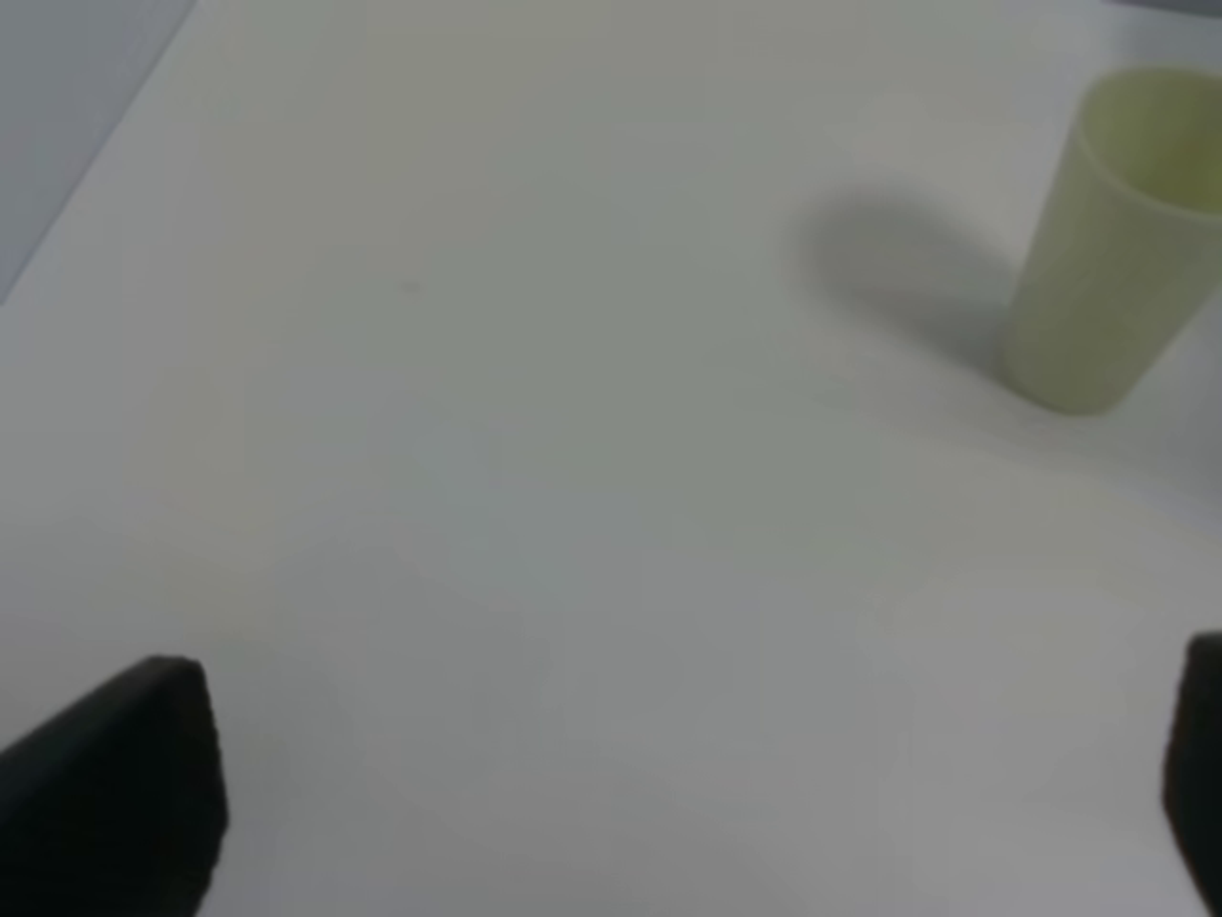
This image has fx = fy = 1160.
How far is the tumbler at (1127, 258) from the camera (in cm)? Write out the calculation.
True size ~ 12.9 cm
Edge pixels: (1072, 414), (1193, 72)
Apparent size = sqrt((1193 - 1072)**2 + (414 - 72)**2) = 363 px
Distance = focal length * true size / apparent size = 1160 * 12.9 / 363 = 41.2 cm
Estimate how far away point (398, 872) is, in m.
0.332
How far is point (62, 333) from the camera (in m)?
0.467
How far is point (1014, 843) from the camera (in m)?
0.345
